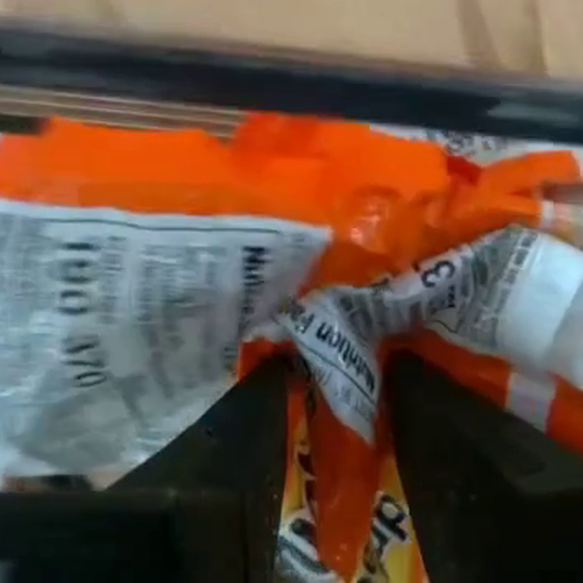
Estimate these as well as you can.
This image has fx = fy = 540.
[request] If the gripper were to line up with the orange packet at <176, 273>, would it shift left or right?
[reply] left
